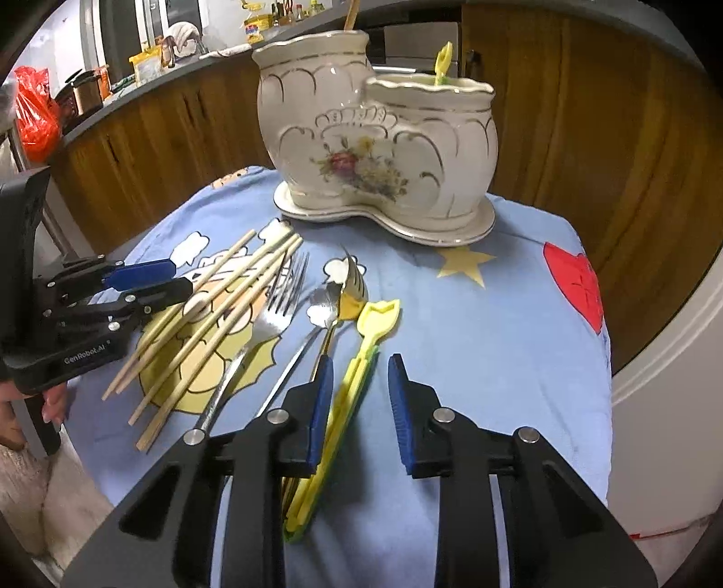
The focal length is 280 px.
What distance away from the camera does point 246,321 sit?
0.561 feet

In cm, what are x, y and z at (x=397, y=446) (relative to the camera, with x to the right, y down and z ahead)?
(1.8, 6.9, 11.5)

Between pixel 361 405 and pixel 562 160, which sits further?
pixel 562 160

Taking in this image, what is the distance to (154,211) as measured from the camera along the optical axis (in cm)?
106.6

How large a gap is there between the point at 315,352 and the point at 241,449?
9.0cm

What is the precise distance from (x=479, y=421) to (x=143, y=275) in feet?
0.754

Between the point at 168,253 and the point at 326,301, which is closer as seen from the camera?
the point at 326,301

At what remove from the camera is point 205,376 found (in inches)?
5.72

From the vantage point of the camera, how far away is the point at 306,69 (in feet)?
0.407

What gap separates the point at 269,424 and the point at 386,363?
0.269ft

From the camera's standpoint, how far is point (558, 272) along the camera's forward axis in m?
0.172

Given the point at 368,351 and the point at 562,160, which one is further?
the point at 562,160

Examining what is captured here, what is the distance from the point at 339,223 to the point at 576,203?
31.1 centimetres

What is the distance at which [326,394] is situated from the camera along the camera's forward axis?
0.097m

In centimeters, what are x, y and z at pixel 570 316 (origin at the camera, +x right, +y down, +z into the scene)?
(14.3, 1.4, 14.8)

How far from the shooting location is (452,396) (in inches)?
5.04

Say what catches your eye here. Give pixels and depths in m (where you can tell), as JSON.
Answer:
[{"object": "cluttered counter", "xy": [136, 59]}, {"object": "gold spoon", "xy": [350, 294], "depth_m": 0.163}, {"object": "silver spoon", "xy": [323, 312], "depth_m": 0.169}, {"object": "blue cartoon cloth", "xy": [497, 339], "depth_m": 0.145}, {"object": "silver fork", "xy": [271, 312], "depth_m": 0.173}, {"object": "red bag", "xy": [36, 113]}]

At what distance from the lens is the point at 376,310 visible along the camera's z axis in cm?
16.1
